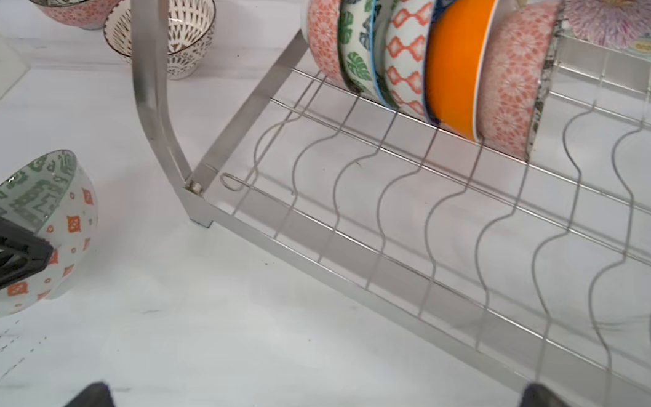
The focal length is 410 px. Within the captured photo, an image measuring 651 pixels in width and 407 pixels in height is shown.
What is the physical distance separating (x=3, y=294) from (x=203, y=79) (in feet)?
0.903

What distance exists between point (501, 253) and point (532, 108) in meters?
0.119

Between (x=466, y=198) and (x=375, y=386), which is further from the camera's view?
(x=466, y=198)

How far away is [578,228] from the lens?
0.355 m

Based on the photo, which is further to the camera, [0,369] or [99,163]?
[99,163]

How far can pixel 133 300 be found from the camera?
332 millimetres

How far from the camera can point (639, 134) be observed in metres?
0.401

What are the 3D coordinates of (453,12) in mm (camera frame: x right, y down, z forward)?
(95, -134, 301)

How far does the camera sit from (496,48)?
29.1 cm

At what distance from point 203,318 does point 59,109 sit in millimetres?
278

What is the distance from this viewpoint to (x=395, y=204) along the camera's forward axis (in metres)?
0.368

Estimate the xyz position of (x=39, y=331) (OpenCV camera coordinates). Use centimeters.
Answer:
(-22.4, 9.2, 32.1)

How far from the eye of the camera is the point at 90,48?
469mm

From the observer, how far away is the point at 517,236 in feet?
1.159

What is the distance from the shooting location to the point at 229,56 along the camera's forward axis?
0.458 metres

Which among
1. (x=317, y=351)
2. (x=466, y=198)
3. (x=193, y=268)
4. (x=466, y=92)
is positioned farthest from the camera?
(x=466, y=198)

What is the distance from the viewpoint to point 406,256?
0.346m

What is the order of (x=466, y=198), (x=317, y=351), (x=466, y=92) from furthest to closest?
(x=466, y=198) > (x=317, y=351) > (x=466, y=92)

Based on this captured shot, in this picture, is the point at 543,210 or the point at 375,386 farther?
the point at 543,210

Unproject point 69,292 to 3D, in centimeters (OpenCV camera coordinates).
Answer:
(-20.9, 6.7, 33.4)

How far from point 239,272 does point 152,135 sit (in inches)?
5.06

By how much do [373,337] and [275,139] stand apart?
0.194m

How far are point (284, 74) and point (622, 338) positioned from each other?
13.05 inches
